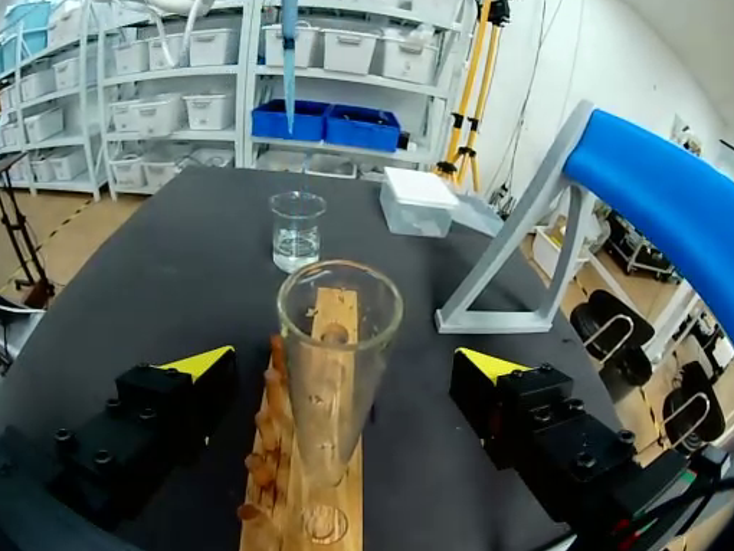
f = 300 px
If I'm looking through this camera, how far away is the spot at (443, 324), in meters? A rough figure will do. 0.32 meters
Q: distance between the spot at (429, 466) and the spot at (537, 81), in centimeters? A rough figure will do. 267 centimeters
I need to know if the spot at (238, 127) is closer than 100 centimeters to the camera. no
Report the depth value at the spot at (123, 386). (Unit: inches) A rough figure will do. 3 inches
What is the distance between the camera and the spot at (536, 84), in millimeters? 1806 millimeters
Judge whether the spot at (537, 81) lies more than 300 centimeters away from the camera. no
